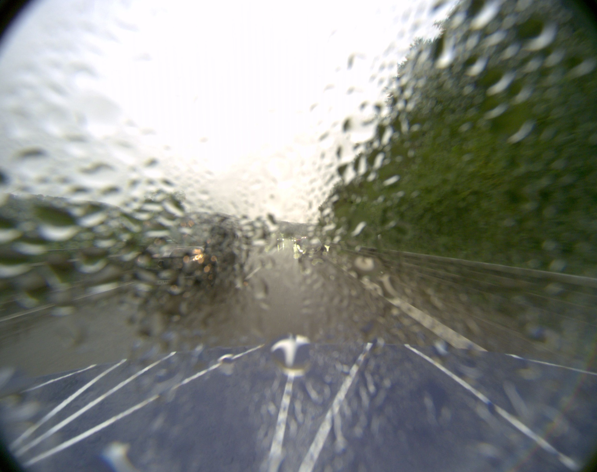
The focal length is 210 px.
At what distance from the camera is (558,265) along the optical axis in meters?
4.88

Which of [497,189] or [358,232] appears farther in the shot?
[358,232]

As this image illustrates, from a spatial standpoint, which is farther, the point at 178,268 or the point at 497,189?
the point at 497,189

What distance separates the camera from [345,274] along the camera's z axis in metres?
8.90

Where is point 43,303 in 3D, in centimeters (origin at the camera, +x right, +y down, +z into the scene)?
(-684, 173, 559)

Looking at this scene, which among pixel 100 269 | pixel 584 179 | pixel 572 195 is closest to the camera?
pixel 584 179

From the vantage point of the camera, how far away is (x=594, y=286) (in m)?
3.88

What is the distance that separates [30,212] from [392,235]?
93.4ft

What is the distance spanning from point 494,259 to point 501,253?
0.29 meters

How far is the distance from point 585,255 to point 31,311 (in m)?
12.9

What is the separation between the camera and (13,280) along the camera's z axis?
18.0ft

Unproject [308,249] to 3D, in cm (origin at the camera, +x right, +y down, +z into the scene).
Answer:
(59, 78, 1442)

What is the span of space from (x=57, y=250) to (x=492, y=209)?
19.7 meters

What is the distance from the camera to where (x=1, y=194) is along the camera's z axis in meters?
13.5

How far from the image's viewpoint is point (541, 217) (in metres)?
5.43

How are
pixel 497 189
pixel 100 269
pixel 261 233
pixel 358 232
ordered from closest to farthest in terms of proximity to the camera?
1. pixel 497 189
2. pixel 100 269
3. pixel 358 232
4. pixel 261 233

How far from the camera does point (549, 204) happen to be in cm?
530

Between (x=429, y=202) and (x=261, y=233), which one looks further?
(x=261, y=233)

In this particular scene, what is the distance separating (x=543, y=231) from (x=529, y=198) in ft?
3.24

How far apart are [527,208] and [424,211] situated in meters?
4.16

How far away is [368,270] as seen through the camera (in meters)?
9.16

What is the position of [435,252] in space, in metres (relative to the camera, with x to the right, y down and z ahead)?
(5.73, 0.59, 8.86)

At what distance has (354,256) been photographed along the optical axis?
41.3ft
